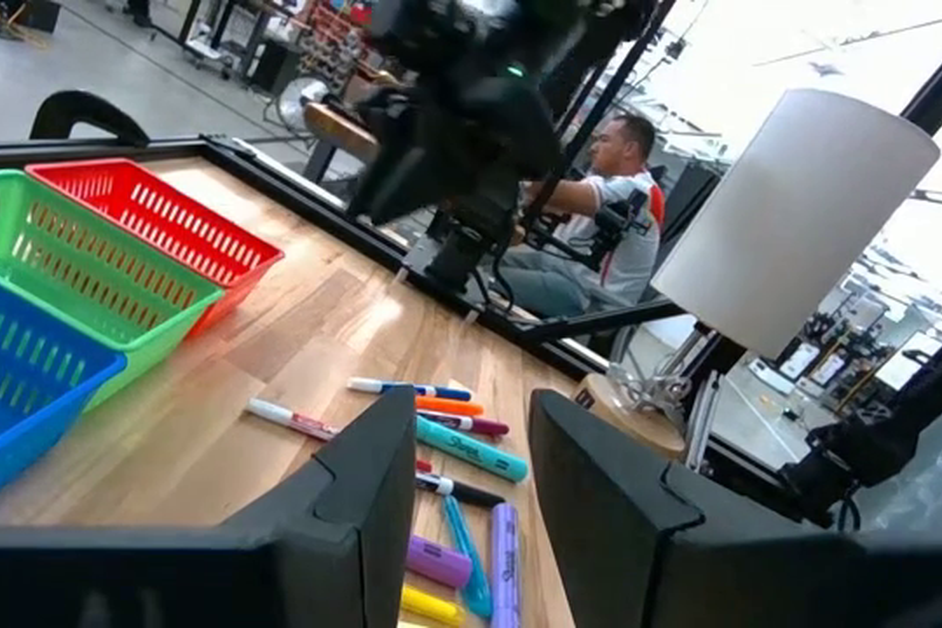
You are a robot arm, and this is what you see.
Is the green basket seen at (65, 259) or the blue marker seen at (475, 592) located farther from the gripper's fingertips? Answer: green basket
With the gripper held still, would the red basket seen at (107, 184) need to move right to line up with it? Answer: yes
If you use the green basket seen at (65, 259) as a reference, is the teal marker seen at (440, 436) on the left or the right in the photo? Answer: right
Would advancing the gripper 20 centimetres along its pointing direction leave the fingertips short of the point level with the teal marker seen at (440, 436)? Answer: yes
Against the blue marker seen at (475, 592), is the teal marker seen at (440, 436) down or up in the picture? Answer: up
